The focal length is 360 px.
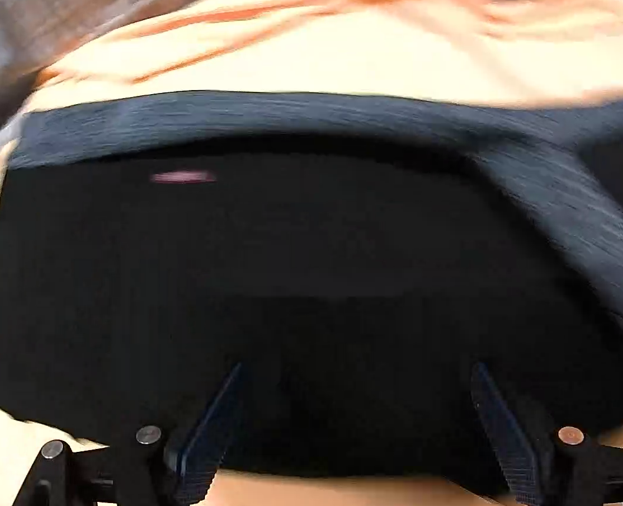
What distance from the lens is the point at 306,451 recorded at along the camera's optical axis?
16.8 cm

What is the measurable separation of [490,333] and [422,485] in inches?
3.44

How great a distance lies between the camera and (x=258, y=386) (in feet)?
0.590

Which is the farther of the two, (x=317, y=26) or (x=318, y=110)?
(x=317, y=26)

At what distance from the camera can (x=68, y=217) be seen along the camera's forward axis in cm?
22.8

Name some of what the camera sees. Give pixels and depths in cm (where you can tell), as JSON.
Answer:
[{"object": "peach cloth", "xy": [357, 58], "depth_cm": 21.9}, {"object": "strip", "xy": [622, 252]}, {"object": "dark pants", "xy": [327, 264], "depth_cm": 19.1}]

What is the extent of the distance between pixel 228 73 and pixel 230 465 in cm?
25.1

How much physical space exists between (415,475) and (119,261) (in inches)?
8.41

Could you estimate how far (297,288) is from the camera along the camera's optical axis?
0.190 metres

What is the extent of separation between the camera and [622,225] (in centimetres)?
14.1

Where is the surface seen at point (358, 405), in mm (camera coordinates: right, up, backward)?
(22, -76, -169)

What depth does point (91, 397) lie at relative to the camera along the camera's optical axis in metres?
0.194

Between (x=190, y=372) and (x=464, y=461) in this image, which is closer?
(x=464, y=461)

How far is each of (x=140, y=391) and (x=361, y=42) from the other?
0.874ft

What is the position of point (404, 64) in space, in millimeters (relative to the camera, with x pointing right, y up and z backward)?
(59, 127, -215)

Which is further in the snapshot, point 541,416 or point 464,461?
point 464,461

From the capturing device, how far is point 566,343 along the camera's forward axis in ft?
0.508

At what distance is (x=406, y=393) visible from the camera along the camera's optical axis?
0.547ft
